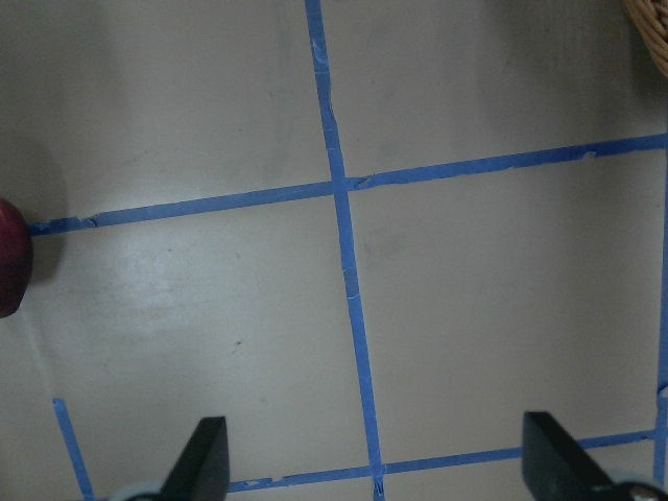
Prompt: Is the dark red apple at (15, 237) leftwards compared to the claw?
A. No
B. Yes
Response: B.

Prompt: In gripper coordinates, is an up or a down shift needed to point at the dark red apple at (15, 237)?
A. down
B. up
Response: B.

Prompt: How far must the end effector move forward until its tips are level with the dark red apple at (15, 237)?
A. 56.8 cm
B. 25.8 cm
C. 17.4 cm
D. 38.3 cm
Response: C.

